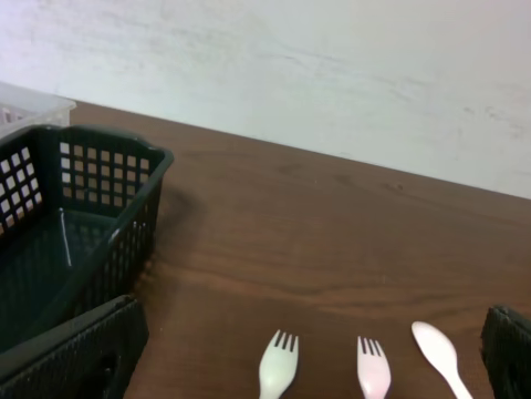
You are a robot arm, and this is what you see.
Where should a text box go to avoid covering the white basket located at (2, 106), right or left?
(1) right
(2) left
1
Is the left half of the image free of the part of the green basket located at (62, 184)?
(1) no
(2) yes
1
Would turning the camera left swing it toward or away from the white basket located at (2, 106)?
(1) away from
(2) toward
2
